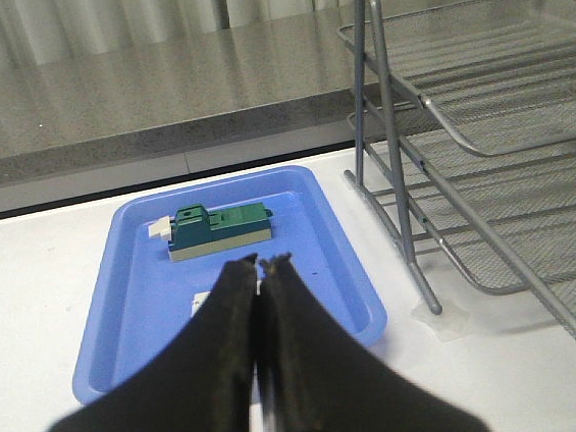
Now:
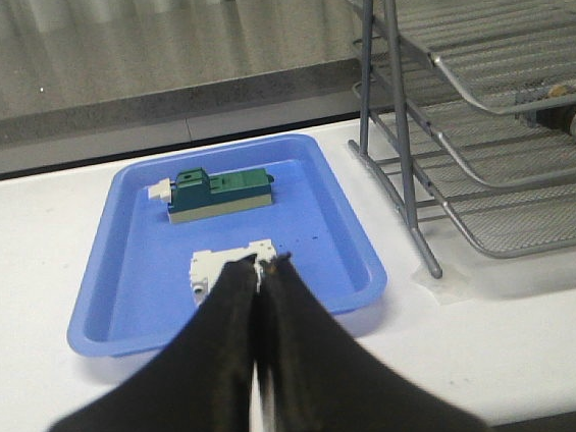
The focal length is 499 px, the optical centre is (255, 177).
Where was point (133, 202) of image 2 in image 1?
[133, 240]
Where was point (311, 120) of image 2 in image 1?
[307, 150]
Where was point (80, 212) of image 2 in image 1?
[81, 250]
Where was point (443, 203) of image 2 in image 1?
[438, 239]
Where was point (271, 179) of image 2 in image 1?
[270, 214]
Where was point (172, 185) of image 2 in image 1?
[172, 223]
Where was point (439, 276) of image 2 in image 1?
[439, 312]
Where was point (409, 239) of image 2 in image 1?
[407, 274]
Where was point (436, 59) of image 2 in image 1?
[427, 101]
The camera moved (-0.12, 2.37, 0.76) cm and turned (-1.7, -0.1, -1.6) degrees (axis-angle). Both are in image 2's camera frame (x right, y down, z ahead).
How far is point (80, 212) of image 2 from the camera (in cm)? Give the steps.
Same point in image 1: (81, 250)
Lens distortion: small
With the camera's turn undone = (81, 250) rotated by (1.7, 0.1, 1.6) degrees = (81, 230)
Parallax in y = 230 - 212 = 18 px
Pixels from centre = 230 - 177 = 53 px
Depth = (focal length × move down - pixels from centre × move ahead) / parallax = (499 × 2.37 - 53 × 0.76) / 18 = (1182.63 - 40.28) / 18 = 1142.35 / 18 = 63.5 cm
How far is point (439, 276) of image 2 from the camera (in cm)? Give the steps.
Same point in image 1: (439, 312)
Lens distortion: small
With the camera's turn undone = (439, 312) rotated by (1.7, 0.1, 1.6) degrees = (435, 301)
Parallax in y = 301 - 276 = 25 px
Pixels from centre = 301 - 177 = 124 px
Depth = (focal length × move down - pixels from centre × move ahead) / parallax = (499 × 2.37 - 124 × 0.76) / 25 = (1182.63 - 94.24) / 25 = 1088.39 / 25 = 43.5 cm
